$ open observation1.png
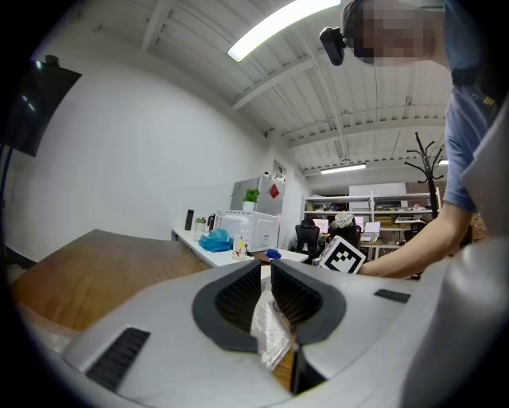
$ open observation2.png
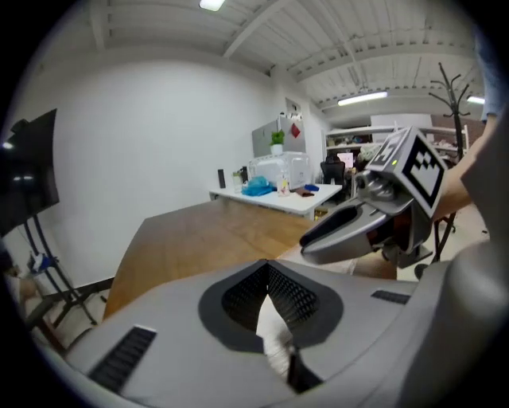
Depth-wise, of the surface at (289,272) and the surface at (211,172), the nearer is the surface at (289,272).
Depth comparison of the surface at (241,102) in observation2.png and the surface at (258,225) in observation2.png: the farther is the surface at (241,102) in observation2.png.
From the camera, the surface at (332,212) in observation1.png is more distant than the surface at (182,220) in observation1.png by 1.76 metres.
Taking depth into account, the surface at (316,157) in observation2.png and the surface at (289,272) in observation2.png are 3.17 metres apart.
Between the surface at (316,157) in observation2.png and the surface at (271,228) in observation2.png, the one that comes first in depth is the surface at (271,228) in observation2.png.
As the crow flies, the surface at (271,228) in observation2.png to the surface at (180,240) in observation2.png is 0.29 metres.
